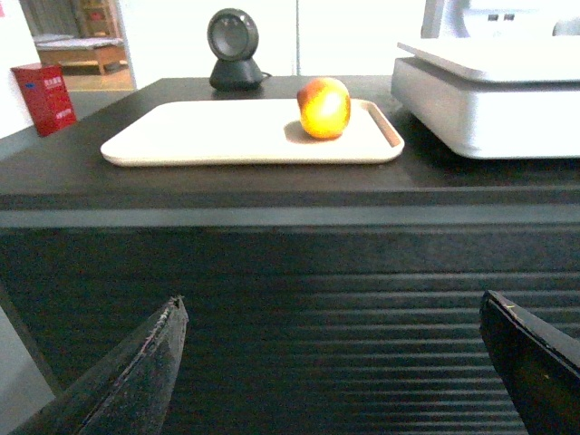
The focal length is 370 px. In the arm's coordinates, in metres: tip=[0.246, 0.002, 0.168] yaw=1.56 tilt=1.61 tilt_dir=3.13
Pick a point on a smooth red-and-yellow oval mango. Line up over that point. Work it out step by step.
Smooth red-and-yellow oval mango: pixel (323, 108)
Going straight down, the gripper lands: below the picture
Error right in the picture ≈ 0.021 m
Error up in the picture ≈ 0.325 m
Picture right, in the arm's axes = (cos(yaw), sin(yaw)) = (cos(1.56), sin(1.56)) = (0.011, 1.000)
Picture up, in the arm's axes = (-sin(yaw), cos(yaw)) = (-1.000, 0.011)
Move = error right × picture right + error up × picture up = 0.021 × (0.011, 1.000) + 0.325 × (-1.000, 0.011) = (-0.325, 0.025) m
New position = tip + move = (0.246, 0.002) + (-0.325, 0.025) = (-0.079, 0.027) m
Length of the move = √((-0.325)² + 0.025²) = 0.326 m
Lined up before moving (within 0.02 m)? 0.326 ≥ 0.02, so no
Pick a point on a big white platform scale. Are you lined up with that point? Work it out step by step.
Big white platform scale: pixel (489, 95)
Going straight down, the gripper lands: below the picture
Error right in the picture ≈ 0.148 m
Error up in the picture ≈ 0.229 m
Picture right, in the arm's axes = (cos(yaw), sin(yaw)) = (cos(1.56), sin(1.56)) = (0.011, 1.000)
Picture up, in the arm's axes = (-sin(yaw), cos(yaw)) = (-1.000, 0.011)
Move = error right × picture right + error up × picture up = 0.148 × (0.011, 1.000) + 0.229 × (-1.000, 0.011) = (-0.227, 0.151) m
New position = tip + move = (0.246, 0.002) + (-0.227, 0.151) = (0.019, 0.153) m
Length of the move = √((-0.227)² + 0.151²) = 0.273 m
Lined up (within 0.02 m)? 0.273 ≥ 0.02, so no
